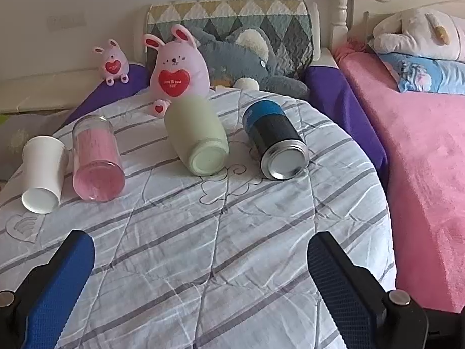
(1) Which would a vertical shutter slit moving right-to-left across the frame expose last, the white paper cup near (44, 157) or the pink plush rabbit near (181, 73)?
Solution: The white paper cup
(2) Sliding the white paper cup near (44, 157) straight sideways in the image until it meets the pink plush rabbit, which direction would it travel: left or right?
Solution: Right
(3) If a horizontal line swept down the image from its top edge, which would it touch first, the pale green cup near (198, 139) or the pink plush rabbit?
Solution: The pink plush rabbit
